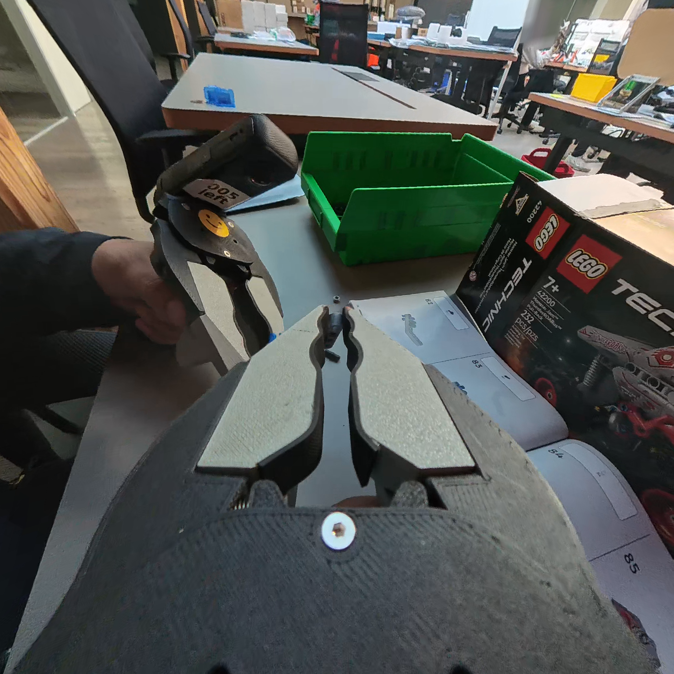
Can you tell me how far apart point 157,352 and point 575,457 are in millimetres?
352

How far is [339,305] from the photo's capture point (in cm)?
32.4

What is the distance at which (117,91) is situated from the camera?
85.2 centimetres

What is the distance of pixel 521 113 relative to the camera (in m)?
4.230

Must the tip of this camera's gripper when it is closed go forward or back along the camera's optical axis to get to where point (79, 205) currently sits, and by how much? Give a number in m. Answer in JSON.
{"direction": "forward", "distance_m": 1.743}

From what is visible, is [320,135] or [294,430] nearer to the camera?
[294,430]

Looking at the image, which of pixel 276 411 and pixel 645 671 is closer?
pixel 645 671

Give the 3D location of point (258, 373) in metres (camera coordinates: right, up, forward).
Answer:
(-0.025, -0.012, 0.091)

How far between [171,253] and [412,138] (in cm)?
45.1

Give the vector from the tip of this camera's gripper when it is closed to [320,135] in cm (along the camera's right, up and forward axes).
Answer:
(-2.4, 28.5, 26.8)

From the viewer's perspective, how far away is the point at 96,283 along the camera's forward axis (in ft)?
0.714

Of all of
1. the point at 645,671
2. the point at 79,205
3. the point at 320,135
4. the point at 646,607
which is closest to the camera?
the point at 645,671

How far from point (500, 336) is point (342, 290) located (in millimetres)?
176

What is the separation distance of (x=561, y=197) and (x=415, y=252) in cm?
18.7

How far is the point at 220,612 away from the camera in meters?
0.041

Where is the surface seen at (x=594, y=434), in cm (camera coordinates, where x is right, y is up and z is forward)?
(19.2, -7.3, 21.1)

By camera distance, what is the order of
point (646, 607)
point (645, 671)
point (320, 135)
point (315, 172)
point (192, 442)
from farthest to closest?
point (315, 172) > point (320, 135) > point (646, 607) > point (192, 442) > point (645, 671)

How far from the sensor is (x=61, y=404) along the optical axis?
0.927 m

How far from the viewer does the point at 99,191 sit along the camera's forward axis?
6.715ft

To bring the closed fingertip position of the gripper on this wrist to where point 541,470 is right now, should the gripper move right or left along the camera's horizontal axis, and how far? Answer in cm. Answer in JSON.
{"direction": "right", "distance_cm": 14.4}

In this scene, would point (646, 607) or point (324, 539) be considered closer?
point (324, 539)

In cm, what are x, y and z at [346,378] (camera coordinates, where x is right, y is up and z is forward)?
(0.9, -3.8, 25.9)

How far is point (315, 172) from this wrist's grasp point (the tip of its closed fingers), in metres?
0.392

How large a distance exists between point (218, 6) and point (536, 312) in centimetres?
629.8

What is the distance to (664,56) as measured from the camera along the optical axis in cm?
124.9

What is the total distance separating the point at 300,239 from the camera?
412 mm

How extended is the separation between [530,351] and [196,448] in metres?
0.275
